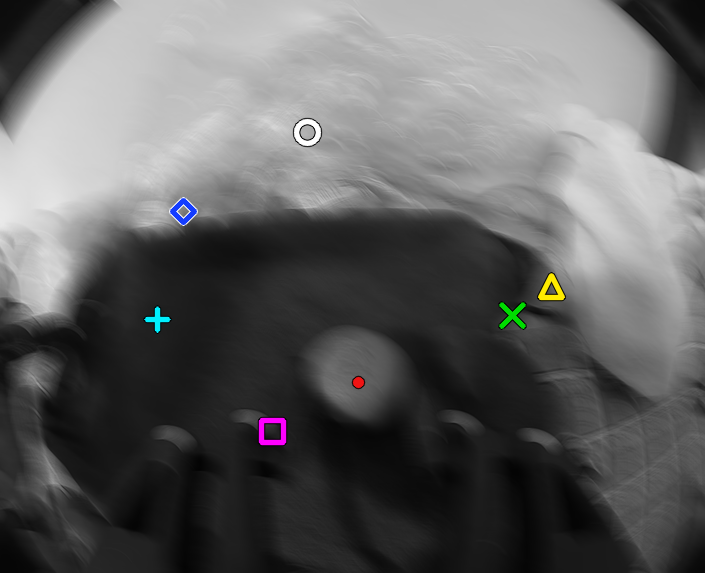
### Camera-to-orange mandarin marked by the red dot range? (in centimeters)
10

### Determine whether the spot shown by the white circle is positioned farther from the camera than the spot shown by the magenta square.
yes

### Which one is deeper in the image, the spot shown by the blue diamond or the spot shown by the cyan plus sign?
spot shown by the blue diamond

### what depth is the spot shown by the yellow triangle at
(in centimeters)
15

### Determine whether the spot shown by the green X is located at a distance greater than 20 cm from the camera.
no

